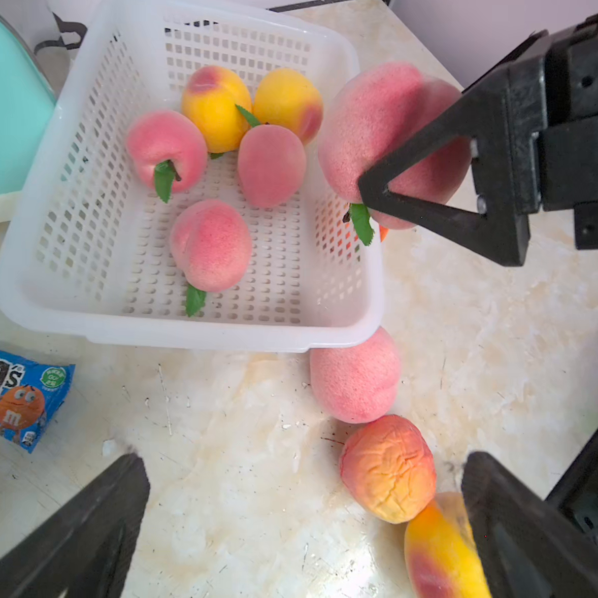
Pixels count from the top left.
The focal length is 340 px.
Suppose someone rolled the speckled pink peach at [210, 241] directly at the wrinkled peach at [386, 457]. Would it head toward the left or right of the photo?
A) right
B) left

A

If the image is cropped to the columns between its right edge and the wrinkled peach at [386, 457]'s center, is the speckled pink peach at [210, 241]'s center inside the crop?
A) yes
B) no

B

